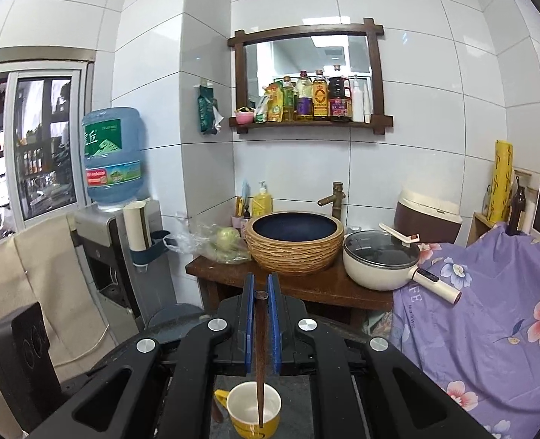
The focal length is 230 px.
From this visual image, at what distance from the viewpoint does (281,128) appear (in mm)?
1080

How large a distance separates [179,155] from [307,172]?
0.596 m

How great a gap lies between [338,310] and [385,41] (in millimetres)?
1209

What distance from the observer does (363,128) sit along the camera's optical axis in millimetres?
948

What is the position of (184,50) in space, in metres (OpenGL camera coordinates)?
(-0.337, 0.688, -0.716)

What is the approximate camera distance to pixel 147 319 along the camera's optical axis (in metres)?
0.902

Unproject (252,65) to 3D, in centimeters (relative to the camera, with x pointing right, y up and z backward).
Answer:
(-8.4, 80.2, -102.2)

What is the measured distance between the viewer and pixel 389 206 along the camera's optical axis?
3.299ft

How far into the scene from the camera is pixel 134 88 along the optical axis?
0.815 metres

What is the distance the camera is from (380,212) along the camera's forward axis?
1.031 metres

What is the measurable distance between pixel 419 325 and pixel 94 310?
1.440 m

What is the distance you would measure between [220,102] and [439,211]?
1.088m

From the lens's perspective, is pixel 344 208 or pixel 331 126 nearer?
pixel 331 126

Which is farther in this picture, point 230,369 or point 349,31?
point 349,31

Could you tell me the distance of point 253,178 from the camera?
3.948 feet

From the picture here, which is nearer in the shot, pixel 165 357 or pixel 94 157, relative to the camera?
pixel 165 357

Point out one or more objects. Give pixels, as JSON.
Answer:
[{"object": "single dark chopstick", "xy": [260, 361]}]

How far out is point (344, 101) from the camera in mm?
830
